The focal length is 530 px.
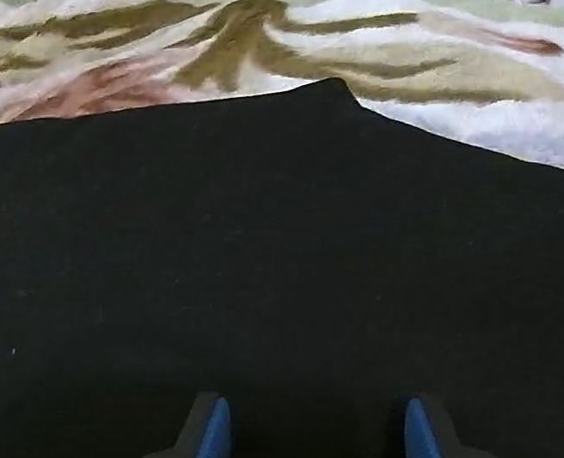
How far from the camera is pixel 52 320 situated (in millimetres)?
159

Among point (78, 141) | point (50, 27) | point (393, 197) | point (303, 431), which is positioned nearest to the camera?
point (303, 431)

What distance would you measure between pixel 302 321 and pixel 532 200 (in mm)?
91

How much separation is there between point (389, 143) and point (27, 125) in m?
0.18

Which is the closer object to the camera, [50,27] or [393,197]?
[393,197]

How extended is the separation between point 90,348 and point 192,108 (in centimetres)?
12.6

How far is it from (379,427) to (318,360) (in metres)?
0.03

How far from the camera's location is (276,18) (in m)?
0.38

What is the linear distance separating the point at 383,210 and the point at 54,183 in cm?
13.7

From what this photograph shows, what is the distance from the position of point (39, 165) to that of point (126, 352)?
121 millimetres

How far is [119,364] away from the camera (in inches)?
5.68

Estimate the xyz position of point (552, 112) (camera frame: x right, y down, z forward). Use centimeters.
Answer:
(12.7, -5.8, 22.5)

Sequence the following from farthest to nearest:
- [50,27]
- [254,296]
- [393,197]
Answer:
1. [50,27]
2. [393,197]
3. [254,296]

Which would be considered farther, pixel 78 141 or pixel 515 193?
pixel 78 141

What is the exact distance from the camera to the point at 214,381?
0.450ft

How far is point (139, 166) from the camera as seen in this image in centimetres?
21.1

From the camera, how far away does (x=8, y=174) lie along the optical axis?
22.3 centimetres

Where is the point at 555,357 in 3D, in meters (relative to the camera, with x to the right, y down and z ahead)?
(0.073, 0.033, 0.124)

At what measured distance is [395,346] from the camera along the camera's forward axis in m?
0.14

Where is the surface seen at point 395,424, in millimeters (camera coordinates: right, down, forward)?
(28, 47, 121)

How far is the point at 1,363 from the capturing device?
149 mm

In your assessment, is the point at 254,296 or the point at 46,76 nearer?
the point at 254,296

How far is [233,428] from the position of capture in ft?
0.42
